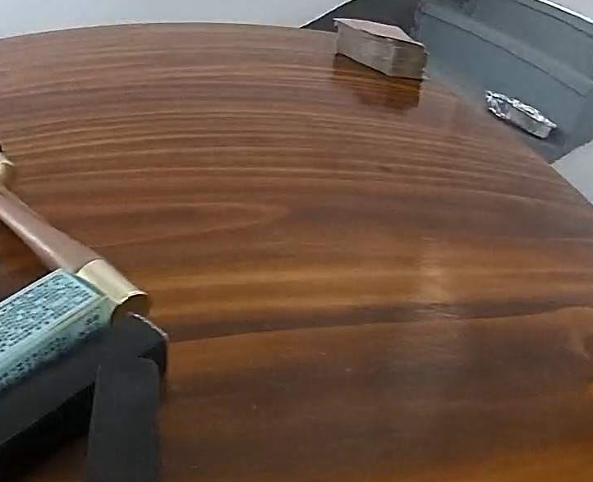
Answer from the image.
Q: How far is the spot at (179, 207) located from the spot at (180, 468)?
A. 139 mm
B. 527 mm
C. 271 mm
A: A.
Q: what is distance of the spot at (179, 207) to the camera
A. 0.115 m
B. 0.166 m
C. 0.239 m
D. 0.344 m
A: C.
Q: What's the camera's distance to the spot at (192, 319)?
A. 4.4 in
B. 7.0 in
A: B.
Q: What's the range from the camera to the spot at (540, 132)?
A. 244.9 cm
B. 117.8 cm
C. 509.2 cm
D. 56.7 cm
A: B.
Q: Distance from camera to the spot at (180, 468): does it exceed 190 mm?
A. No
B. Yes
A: A.
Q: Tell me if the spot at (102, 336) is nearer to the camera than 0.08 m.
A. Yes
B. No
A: B.
